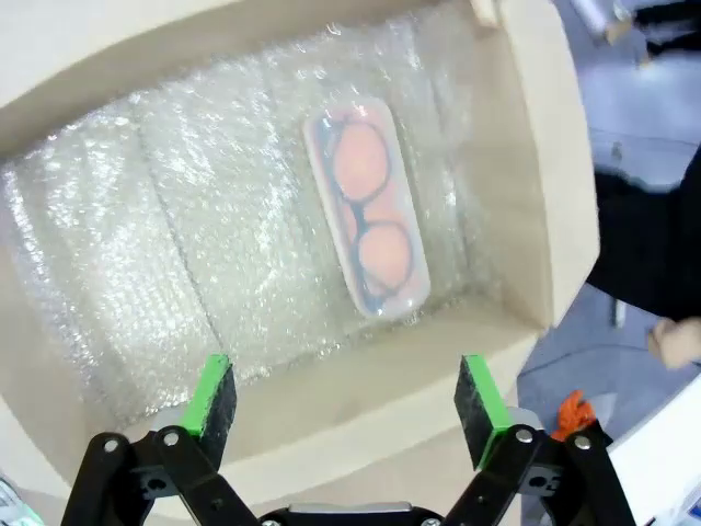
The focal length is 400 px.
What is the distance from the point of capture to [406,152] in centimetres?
28.8

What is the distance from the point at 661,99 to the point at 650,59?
0.250 m

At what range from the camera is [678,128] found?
1.477 m

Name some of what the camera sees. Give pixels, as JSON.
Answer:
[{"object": "pale pink glasses case", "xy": [367, 209]}]

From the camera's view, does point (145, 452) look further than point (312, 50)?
No

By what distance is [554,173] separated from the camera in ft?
0.758

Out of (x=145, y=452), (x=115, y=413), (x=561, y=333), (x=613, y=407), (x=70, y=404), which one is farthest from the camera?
(x=613, y=407)

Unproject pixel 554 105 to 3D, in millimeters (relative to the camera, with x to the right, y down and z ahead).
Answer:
(135, -109, 224)

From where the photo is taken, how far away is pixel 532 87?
20.7cm

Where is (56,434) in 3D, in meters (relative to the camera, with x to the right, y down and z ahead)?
(-0.210, 0.116, 0.209)

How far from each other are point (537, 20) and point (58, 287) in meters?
0.394

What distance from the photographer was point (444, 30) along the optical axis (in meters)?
0.232

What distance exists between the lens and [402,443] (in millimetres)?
258

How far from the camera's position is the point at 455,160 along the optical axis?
28.7 centimetres

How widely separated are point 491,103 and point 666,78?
2.093 m

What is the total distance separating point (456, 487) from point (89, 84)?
51.2cm

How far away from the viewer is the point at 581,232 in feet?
0.892

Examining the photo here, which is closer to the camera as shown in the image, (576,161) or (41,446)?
(41,446)
